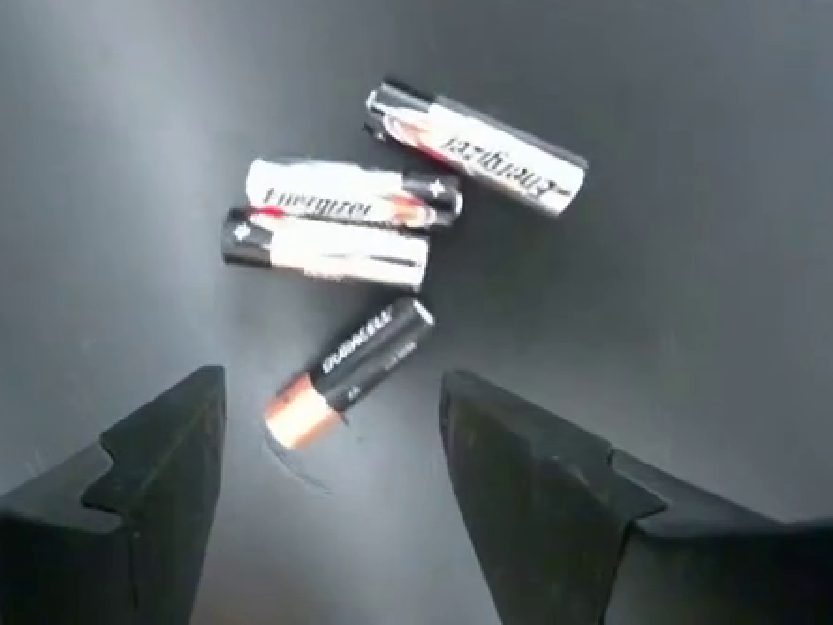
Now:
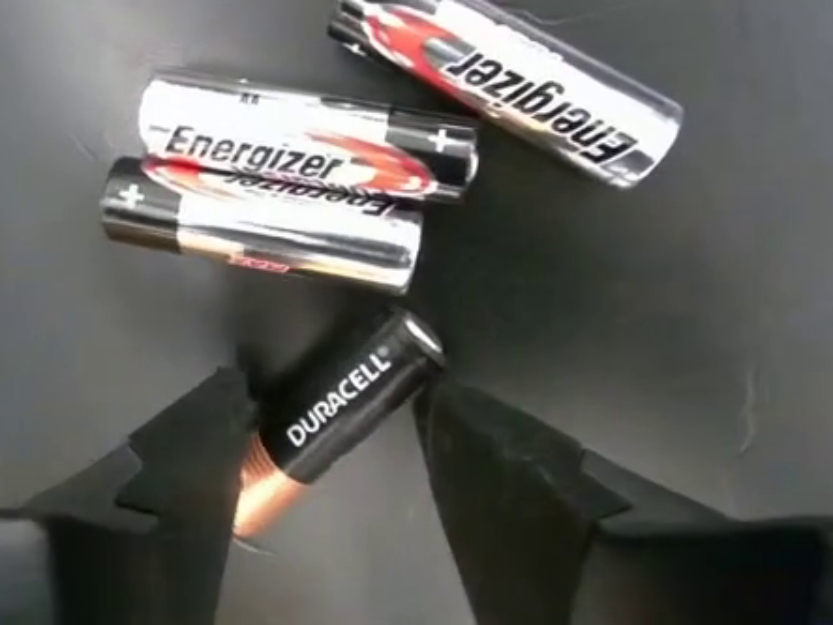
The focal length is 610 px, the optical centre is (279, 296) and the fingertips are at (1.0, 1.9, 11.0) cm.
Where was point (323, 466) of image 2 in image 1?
[348, 393]
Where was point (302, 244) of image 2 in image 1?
[350, 260]
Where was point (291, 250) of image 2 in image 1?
[343, 264]
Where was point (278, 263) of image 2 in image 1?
[335, 273]
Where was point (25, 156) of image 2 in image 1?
[170, 212]
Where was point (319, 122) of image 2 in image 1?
[359, 181]
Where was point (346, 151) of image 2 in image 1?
[376, 198]
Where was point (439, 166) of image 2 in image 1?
[436, 206]
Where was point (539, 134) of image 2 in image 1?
[498, 184]
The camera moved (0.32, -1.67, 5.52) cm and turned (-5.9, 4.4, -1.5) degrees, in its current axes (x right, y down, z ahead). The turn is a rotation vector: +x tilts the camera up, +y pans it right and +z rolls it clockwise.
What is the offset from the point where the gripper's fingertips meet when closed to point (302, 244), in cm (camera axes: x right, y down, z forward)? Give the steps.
In image 1: (350, 260)
Lens distortion: small
With the camera's turn undone = (350, 260) rotated by (5.9, -4.4, 1.5) degrees = (305, 198)
Shift in y = 198 - 244 = -46 px
Pixels from centre = 198 - 296 = -98 px
Depth = (focal length × move down - pixels from centre × move ahead) / shift = (610 × (-1.67) - (-98) × 5.52) / (-46) = (-1018.7 - (-540.96)) / (-46) = -477.74 / (-46) = 10.4 cm
Right of the camera = (x - centre x) × depth / focal length = (302 - 279) × 10.4 / 610 = 0.4 cm
Down from the camera = (y - centre y) × depth / focal length = (244 - 296) × 10.4 / 610 = -0.9 cm
From the fingertips = (right, down, depth) - fingertips = (0.4, -0.9, 10.4) - (1.0, 1.9, 11.0) = (-0.6, -2.8, -0.6) cm
If I closed now, would that point be between the fingertips? no
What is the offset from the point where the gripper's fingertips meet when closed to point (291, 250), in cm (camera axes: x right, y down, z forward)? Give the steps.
In image 1: (343, 264)
Lens distortion: small
With the camera's turn undone = (343, 264) rotated by (5.9, -4.4, 1.5) degrees = (298, 202)
Shift in y = 202 - 250 = -48 px
Pixels from centre = 202 - 296 = -94 px
Depth = (focal length × move down - pixels from centre × move ahead) / shift = (610 × (-1.67) - (-94) × 5.52) / (-48) = (-1018.7 - (-518.88)) / (-48) = -499.82 / (-48) = 10.4 cm
Right of the camera = (x - centre x) × depth / focal length = (291 - 279) × 10.4 / 610 = 0.2 cm
Down from the camera = (y - centre y) × depth / focal length = (250 - 296) × 10.4 / 610 = -0.8 cm
From the fingertips = (right, down, depth) - fingertips = (0.2, -0.8, 10.4) - (1.0, 1.9, 11.0) = (-0.8, -2.7, -0.6) cm
If I closed now, would that point be between the fingertips? no
